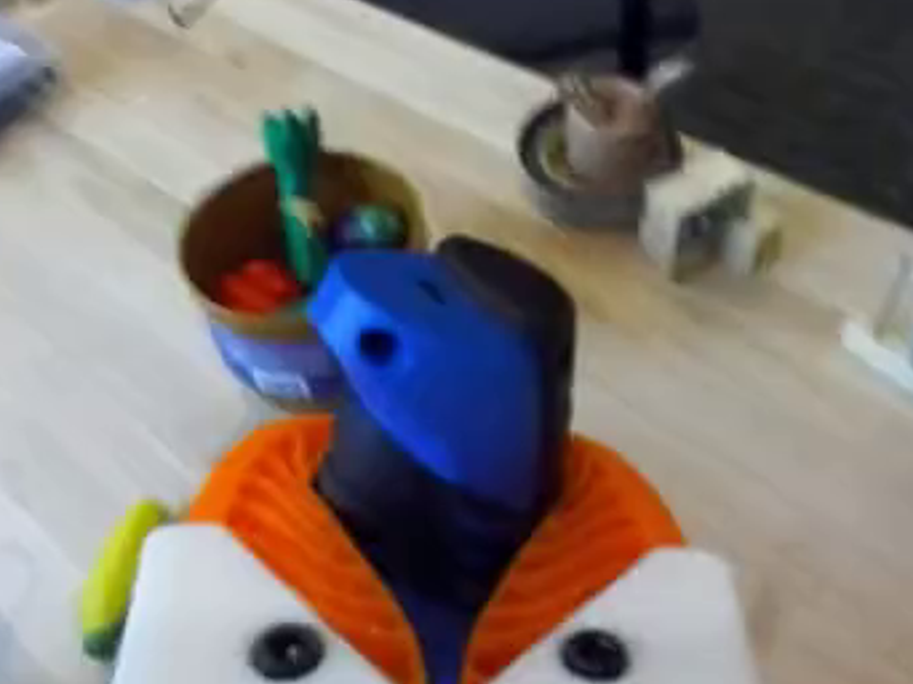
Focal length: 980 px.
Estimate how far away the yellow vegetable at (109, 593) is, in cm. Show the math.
True span: about 8.5 cm
Edges: (86, 650), (148, 500)
Apparent span = sqrt((148 - 86)^2 + (650 - 500)^2) = 162 px
Depth = focal length * true span / apparent span = 980 * 8.5 / 162 = 51.4 cm
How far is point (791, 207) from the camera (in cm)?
65.9
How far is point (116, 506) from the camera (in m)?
0.562
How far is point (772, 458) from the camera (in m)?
0.536
